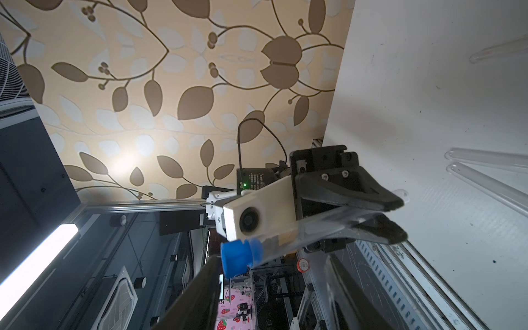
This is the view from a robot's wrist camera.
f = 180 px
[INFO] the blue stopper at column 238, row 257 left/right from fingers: Left 0.016 m.
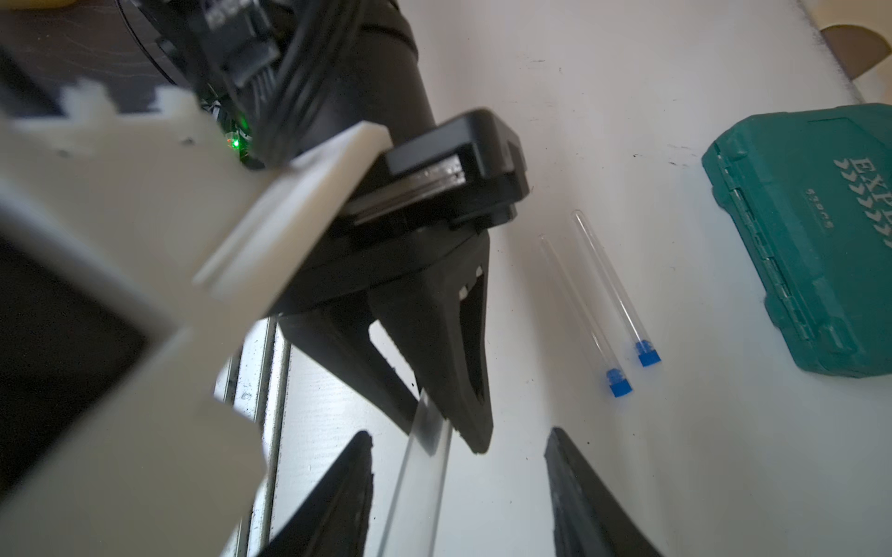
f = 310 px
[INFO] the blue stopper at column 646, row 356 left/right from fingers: Right 0.174 m.
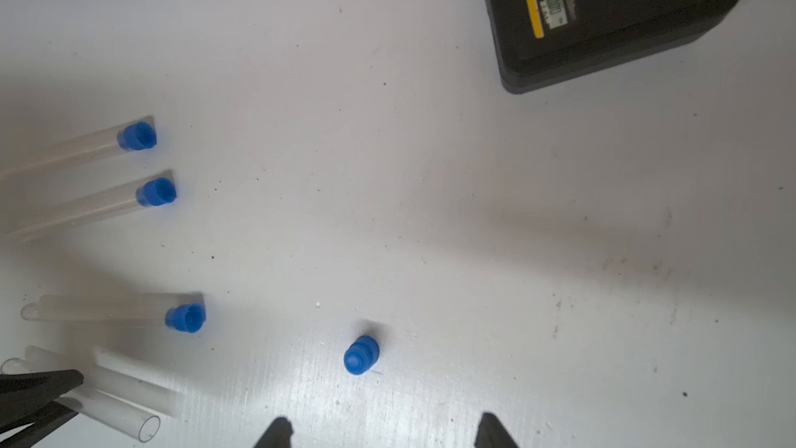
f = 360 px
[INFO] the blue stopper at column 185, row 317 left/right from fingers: Left 0.121 m.
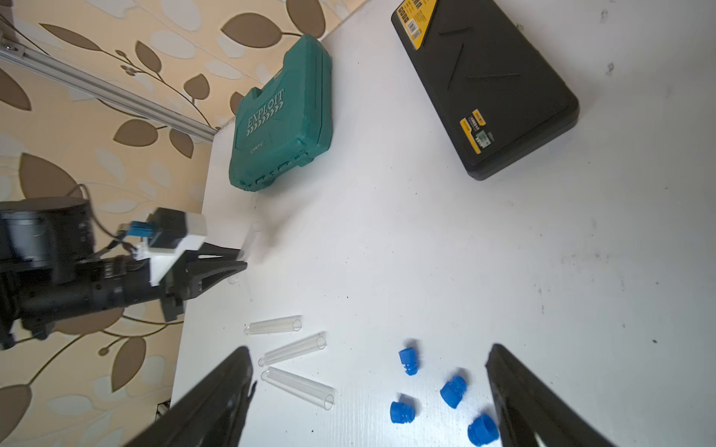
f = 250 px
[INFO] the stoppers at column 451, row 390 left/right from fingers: Right 0.073 m.
